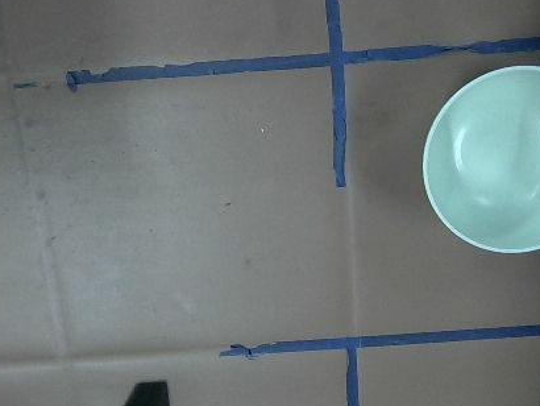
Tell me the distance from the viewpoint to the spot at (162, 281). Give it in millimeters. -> around 520mm
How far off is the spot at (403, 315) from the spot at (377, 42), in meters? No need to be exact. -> around 0.23m
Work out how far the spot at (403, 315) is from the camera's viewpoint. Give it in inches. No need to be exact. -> around 20in
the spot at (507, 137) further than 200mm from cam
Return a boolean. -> true
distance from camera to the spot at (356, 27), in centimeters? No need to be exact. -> around 45cm
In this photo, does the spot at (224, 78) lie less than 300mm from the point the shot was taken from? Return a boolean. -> false
